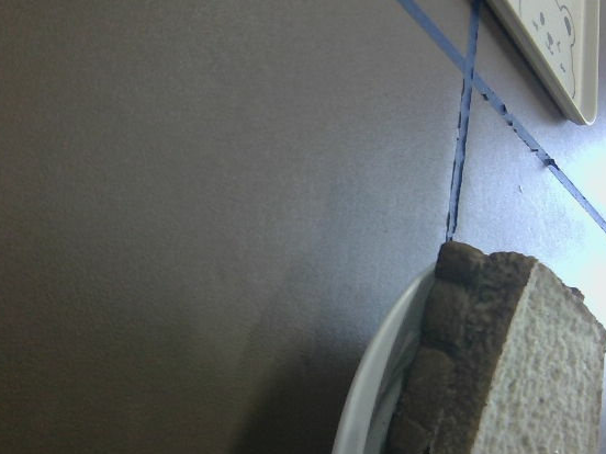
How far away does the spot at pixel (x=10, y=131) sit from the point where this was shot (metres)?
Approx. 0.128 m
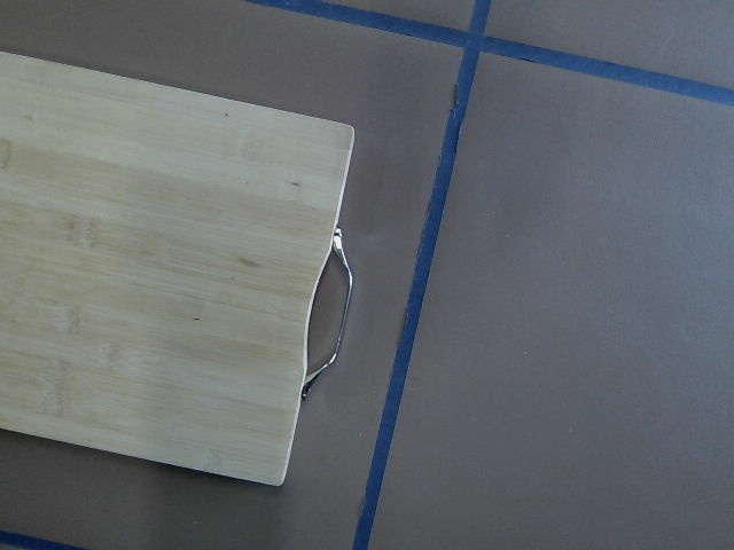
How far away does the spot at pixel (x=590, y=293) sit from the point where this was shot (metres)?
Approx. 0.355 m
